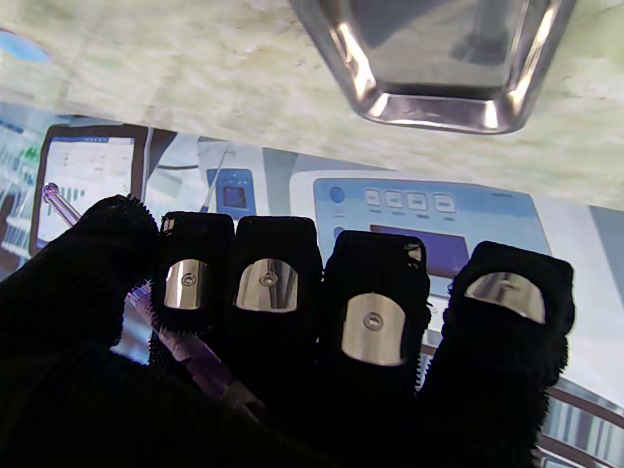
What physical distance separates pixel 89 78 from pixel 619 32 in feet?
1.748

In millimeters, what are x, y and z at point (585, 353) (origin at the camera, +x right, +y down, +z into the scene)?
(336, 149, 478)

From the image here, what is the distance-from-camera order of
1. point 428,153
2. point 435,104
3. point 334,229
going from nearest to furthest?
point 435,104 < point 428,153 < point 334,229

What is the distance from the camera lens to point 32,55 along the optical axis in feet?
1.312

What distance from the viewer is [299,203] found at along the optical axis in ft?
2.053

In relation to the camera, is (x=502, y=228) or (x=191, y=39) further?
(x=502, y=228)

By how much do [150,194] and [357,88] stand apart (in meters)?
0.613

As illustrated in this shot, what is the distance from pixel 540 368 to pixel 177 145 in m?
0.780

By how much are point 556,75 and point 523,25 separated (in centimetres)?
5.6

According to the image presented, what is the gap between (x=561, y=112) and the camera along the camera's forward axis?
261 mm

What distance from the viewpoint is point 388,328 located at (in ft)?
0.254

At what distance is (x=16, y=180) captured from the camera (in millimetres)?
900

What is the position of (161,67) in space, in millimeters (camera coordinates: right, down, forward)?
(-158, -174, 354)

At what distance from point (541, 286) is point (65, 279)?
9.6 cm

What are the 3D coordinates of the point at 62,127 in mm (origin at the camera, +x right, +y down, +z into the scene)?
(-666, -286, 874)

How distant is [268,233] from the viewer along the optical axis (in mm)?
90

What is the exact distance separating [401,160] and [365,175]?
0.445ft

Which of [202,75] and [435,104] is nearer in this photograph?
[435,104]

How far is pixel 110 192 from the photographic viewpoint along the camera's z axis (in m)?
0.780

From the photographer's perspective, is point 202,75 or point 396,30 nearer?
point 396,30

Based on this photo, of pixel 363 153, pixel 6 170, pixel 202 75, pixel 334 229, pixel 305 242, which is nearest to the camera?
pixel 305 242

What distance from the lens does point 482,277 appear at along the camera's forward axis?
0.264ft

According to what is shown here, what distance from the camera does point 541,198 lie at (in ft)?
1.729
